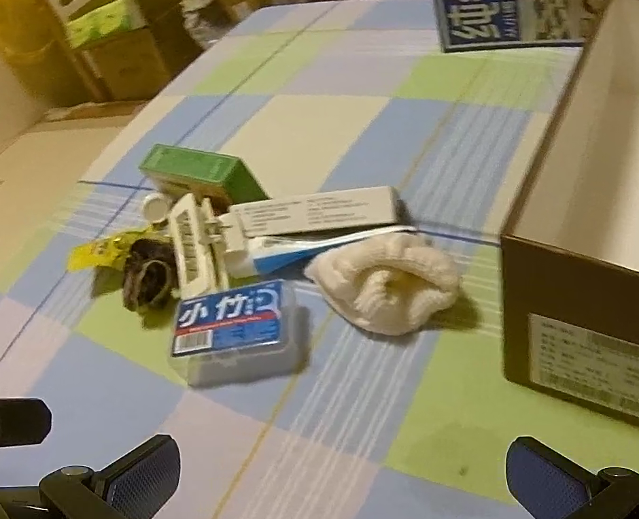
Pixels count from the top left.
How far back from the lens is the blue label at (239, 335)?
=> 0.313m
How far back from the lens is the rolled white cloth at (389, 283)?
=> 0.300m
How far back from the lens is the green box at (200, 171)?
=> 0.417m
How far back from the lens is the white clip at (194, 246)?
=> 0.369m
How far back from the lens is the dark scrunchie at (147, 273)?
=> 0.369m
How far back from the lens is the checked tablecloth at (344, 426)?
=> 0.285m
